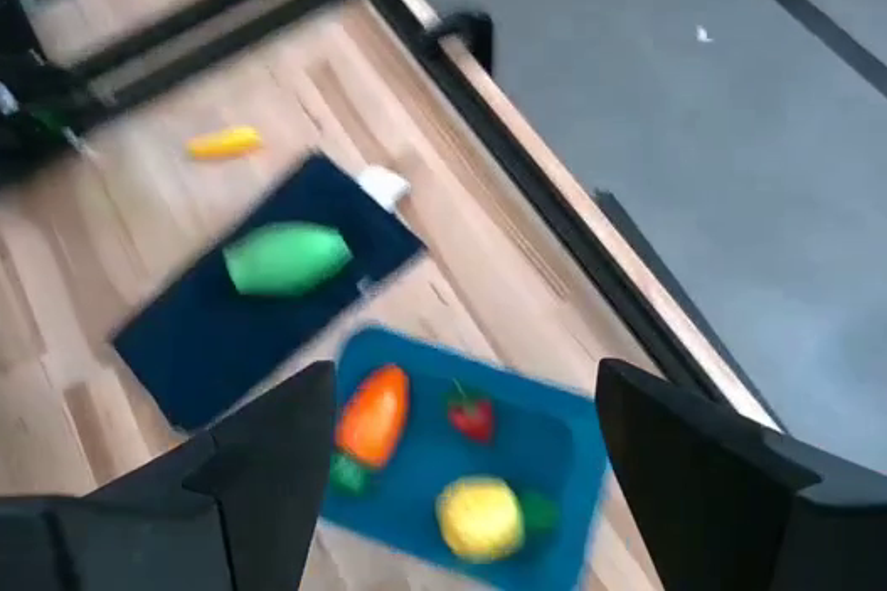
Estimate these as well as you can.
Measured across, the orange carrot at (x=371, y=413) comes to 4 centimeters.
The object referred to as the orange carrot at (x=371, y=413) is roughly 7 centimeters long.
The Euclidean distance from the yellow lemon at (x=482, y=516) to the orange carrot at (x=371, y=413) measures 10 centimeters.
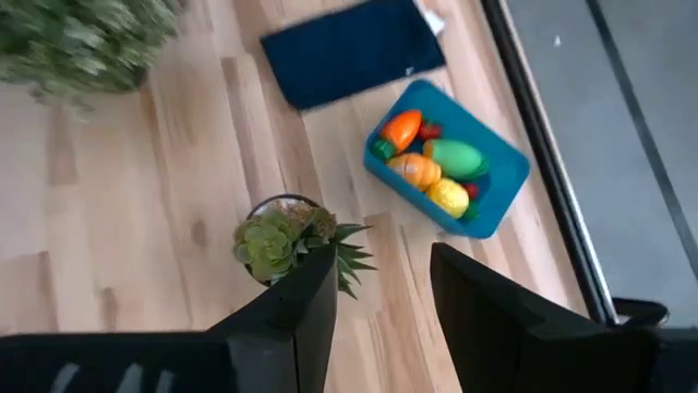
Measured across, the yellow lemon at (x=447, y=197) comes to 5 centimeters.
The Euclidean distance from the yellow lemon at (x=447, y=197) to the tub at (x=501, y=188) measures 9 centimeters.
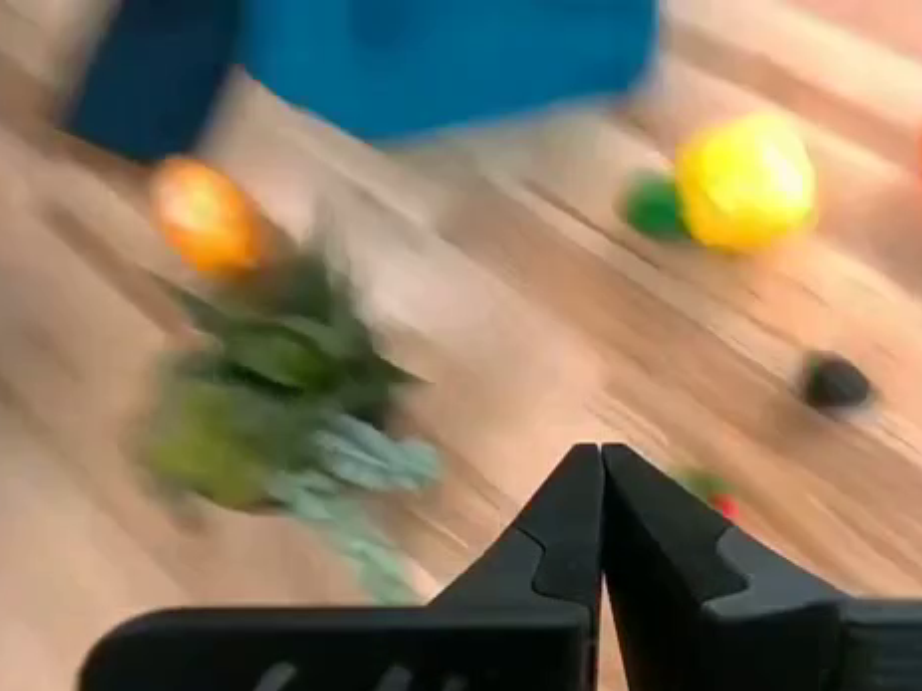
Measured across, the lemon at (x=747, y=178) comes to 5 centimeters.
